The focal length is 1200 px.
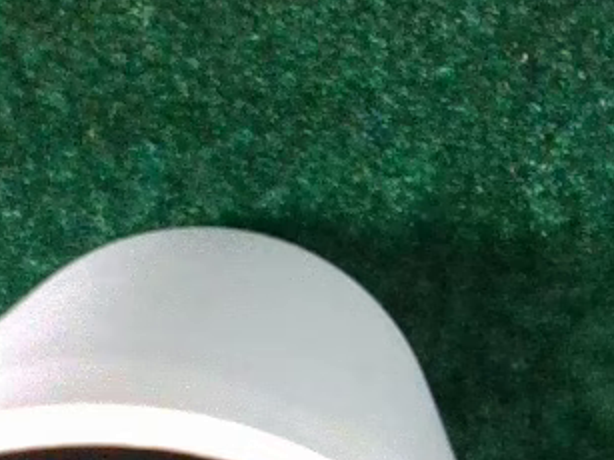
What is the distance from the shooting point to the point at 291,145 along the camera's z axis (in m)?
0.18

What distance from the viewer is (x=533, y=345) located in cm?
19.0

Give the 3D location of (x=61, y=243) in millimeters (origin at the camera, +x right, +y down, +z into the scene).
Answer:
(-37, 2, 186)

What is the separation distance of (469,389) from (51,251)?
69mm

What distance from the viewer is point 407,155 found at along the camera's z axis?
0.607 feet

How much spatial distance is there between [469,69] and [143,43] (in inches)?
1.92

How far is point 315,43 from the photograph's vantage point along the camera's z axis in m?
0.18

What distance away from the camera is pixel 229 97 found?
18.4 centimetres

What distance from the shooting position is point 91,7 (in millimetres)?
182

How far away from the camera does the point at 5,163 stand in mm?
185

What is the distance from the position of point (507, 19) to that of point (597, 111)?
20 mm

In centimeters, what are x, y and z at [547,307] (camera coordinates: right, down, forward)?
(3.8, 1.2, 18.9)

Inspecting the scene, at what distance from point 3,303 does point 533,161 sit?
0.08 metres

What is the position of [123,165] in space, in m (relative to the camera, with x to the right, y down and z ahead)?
(-0.028, -0.010, 0.185)

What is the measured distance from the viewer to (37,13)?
0.18 meters

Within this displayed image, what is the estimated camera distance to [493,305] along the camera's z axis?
189mm

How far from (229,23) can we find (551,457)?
8.5 centimetres

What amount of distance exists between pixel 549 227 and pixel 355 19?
0.144 ft
